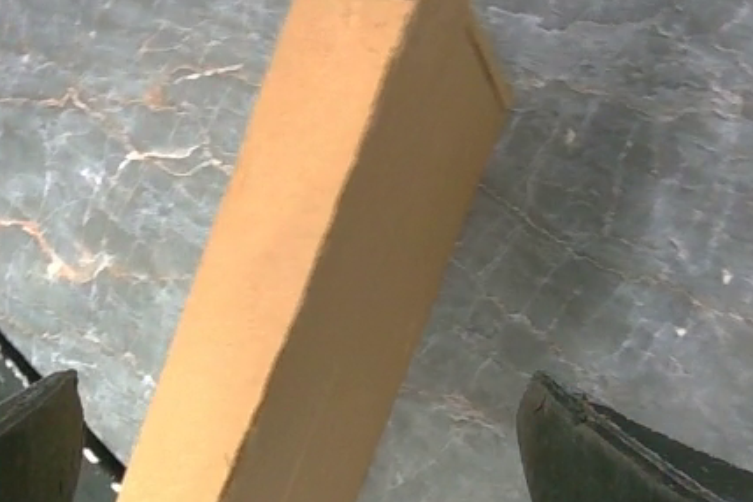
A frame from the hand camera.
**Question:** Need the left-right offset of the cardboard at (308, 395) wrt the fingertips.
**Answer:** right: 0.002 m

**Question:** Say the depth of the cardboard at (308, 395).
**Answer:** 0.201 m

